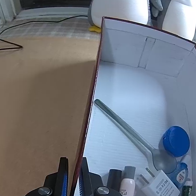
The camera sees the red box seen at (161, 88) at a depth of 0.287 m.
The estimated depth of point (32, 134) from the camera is 0.202 m.
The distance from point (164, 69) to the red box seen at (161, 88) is 0.052 m.
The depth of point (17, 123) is 0.210 m.
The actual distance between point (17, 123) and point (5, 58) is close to 0.199 m.
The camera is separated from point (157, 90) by 0.281 m.
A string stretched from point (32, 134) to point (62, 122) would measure 0.050 m.
